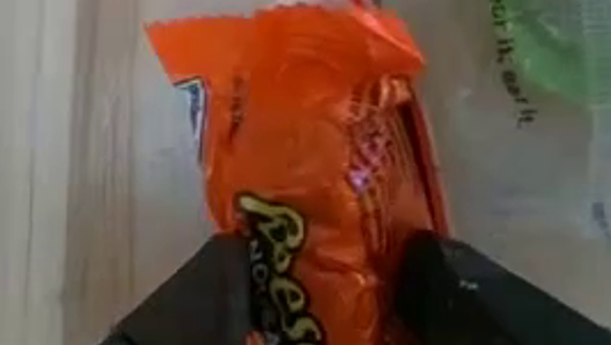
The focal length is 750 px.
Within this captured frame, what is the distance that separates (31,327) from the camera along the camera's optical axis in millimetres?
114

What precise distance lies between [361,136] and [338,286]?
1.9 centimetres

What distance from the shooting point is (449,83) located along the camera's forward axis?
0.345 feet

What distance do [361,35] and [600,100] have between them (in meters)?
0.036

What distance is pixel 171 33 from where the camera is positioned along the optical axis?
98 millimetres

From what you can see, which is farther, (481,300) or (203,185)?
(203,185)

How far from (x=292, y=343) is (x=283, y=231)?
0.58 inches

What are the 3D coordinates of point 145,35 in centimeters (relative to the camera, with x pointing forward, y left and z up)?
(10.8, 2.3, 2.0)

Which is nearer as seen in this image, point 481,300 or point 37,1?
point 481,300

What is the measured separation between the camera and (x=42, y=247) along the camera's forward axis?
0.112 m

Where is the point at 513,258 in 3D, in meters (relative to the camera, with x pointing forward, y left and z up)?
(0.107, -0.029, -0.012)

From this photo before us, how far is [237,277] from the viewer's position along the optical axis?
0.091 m

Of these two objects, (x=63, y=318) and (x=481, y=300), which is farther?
(x=63, y=318)

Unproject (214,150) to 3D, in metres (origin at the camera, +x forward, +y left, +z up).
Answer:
(0.098, 0.012, 0.003)

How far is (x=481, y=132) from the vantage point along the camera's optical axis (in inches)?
4.16

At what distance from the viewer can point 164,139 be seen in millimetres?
109

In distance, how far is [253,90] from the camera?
3.76 inches

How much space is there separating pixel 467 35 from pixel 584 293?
4.0cm

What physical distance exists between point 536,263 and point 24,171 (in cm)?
7.6

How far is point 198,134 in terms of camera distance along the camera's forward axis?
100mm

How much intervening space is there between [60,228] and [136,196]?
1.3 cm
